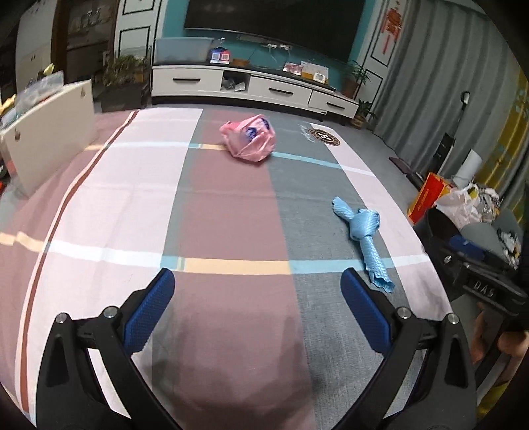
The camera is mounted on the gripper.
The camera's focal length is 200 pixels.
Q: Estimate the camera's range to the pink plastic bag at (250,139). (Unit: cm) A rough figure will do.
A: Around 28 cm
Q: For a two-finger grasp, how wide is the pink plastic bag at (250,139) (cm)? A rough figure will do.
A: Around 8 cm
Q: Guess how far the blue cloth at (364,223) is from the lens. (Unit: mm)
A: Around 216 mm
